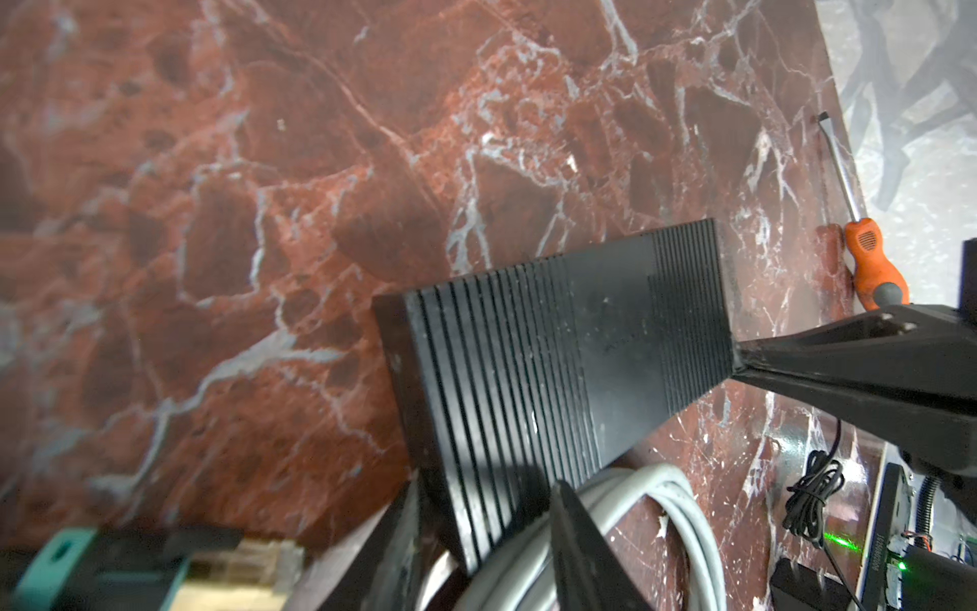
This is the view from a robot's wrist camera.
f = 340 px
If a sonar at the camera pinged, whose echo would come back first, the orange screwdriver seen at [871, 265] or the switch seen at [555, 344]?
1. the switch
2. the orange screwdriver
Answer: 1
If the orange screwdriver seen at [871, 265] were put where the switch seen at [555, 344] is and the switch seen at [555, 344] where the orange screwdriver seen at [871, 265] is, would the switch seen at [555, 344] be moving away from the camera?
1. no
2. yes
Answer: 2
If this shot were displayed mirrored, like a selfie preview, is the switch seen at [555, 344] on the right or left of the orange screwdriver seen at [871, 265]?
1. left
2. right
Answer: 2
If a scanner bar swept this photo starting at its right side, which would it pass over later, the switch seen at [555, 344] or the orange screwdriver seen at [871, 265]?
1. the orange screwdriver
2. the switch
Answer: 2
